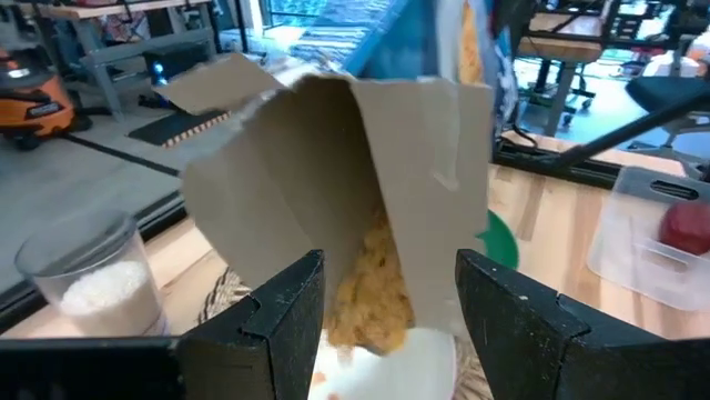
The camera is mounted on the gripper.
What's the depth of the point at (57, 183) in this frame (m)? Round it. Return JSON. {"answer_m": 2.17}
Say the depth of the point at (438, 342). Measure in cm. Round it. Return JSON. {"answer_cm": 29}
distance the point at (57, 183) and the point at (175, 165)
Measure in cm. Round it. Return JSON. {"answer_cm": 67}
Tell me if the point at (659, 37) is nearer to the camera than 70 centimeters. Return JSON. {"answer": false}
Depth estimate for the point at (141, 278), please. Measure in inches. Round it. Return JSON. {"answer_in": 13}
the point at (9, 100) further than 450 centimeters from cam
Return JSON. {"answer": false}
